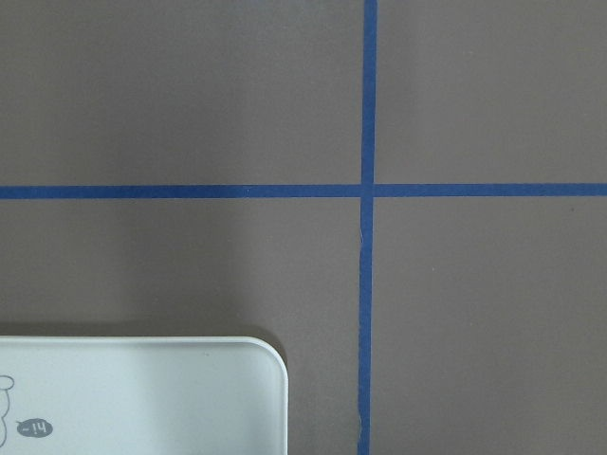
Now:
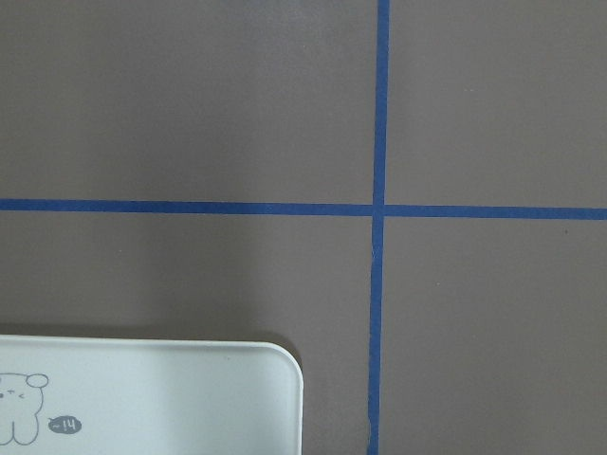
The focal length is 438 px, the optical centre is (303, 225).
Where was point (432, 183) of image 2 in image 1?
[426, 159]
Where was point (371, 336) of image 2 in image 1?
[361, 326]
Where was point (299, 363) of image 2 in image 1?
[283, 357]
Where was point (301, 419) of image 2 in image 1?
[287, 416]
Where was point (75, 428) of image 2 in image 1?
[46, 431]
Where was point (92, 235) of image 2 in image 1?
[52, 225]
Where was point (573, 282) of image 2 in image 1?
[578, 265]
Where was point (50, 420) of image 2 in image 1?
[19, 423]
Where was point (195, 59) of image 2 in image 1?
[158, 23]
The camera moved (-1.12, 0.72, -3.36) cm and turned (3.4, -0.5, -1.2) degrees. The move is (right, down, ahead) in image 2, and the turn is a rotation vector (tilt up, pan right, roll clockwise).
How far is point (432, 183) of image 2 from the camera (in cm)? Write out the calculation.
In image 1: (426, 159)
Lens distortion: small
With the camera's turn undone = (426, 159) rotated by (-3.4, 0.5, 1.2) degrees = (430, 188)
Disparity in y = 188 - 183 = 5 px, too small to triangulate
Depth ≈ 37.6 cm
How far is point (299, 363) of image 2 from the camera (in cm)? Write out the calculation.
In image 1: (283, 357)
Lens distortion: small
With the camera's turn undone = (283, 357) rotated by (-3.4, 0.5, 1.2) degrees = (283, 385)
Disparity in y = 385 - 363 = 22 px
Pixels from centre = 385 - 225 = 160 px
Depth = (focal length × move down - pixels from centre × move ahead) / disparity = (438 × 0.72 - 160 × (-3.36)) / 22 = (315.36 - (-537.6)) / 22 = 852.96 / 22 = 38.8 cm
